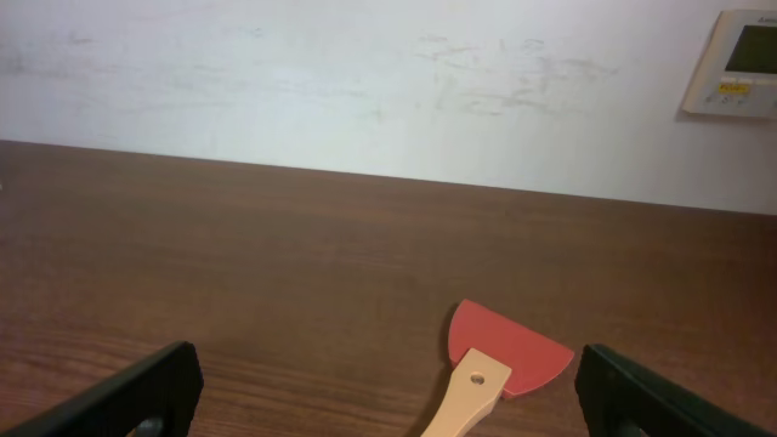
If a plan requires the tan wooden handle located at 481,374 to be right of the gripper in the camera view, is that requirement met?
Yes.
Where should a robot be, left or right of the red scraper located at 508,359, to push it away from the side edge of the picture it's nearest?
Right.
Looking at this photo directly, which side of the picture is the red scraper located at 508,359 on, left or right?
Right.
